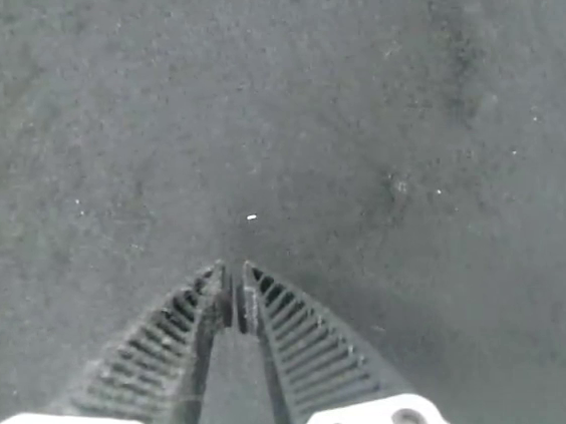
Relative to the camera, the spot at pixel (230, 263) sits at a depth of fourteen centimetres.
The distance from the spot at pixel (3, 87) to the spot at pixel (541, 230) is eighteen centimetres.
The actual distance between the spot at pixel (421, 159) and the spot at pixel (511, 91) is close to four centimetres.
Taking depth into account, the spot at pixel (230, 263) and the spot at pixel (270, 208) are two centimetres apart.
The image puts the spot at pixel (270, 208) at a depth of fifteen centimetres.
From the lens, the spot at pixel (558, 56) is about sixteen centimetres away.
